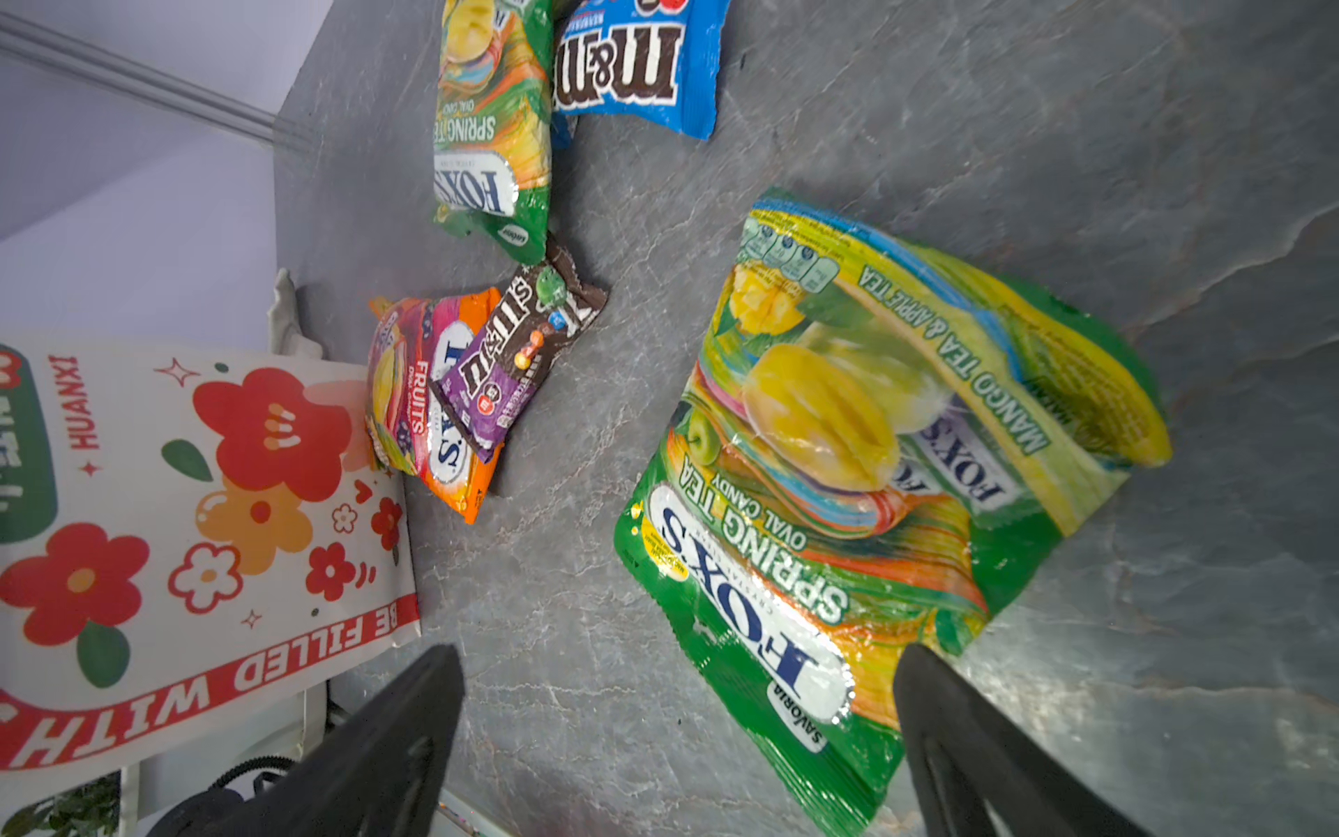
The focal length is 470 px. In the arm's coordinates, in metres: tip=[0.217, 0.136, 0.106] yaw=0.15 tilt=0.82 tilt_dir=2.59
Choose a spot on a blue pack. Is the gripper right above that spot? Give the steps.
Blue pack: at (639, 50)
Spot straight below the gripper: (801, 584)
Error right in the image ≈ -0.069 m
Error up in the image ≈ 0.190 m
Image right, in the arm's axes = (cos(yaw), sin(yaw)) = (cos(0.15), sin(0.15)) = (0.989, 0.149)
Image up, in the arm's axes = (-sin(yaw), cos(yaw)) = (-0.149, 0.989)
Move = error right × image right + error up × image up = -0.069 × (0.989, 0.149) + 0.190 × (-0.149, 0.989) = (-0.097, 0.178) m
New position = tip + move = (0.217, 0.136) + (-0.097, 0.178) = (0.120, 0.314) m
Distance to move = √((-0.097)² + 0.178²) = 0.203 m
Lined up (within 0.02 m)? 0.203 ≥ 0.02, so no
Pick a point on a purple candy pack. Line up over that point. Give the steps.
Purple candy pack: at (546, 309)
Spot straight below the gripper: (801, 584)
Error right in the image ≈ -0.146 m
Error up in the image ≈ 0.101 m
Image right, in the arm's axes = (cos(yaw), sin(yaw)) = (cos(0.15), sin(0.15)) = (0.989, 0.149)
Image up, in the arm's axes = (-sin(yaw), cos(yaw)) = (-0.149, 0.989)
Move = error right × image right + error up × image up = -0.146 × (0.989, 0.149) + 0.101 × (-0.149, 0.989) = (-0.159, 0.078) m
New position = tip + move = (0.217, 0.136) + (-0.159, 0.078) = (0.058, 0.214) m
Distance to move = √((-0.159)² + 0.078²) = 0.177 m
Lined up to begin with (within 0.02 m)? 0.177 ≥ 0.02, so no
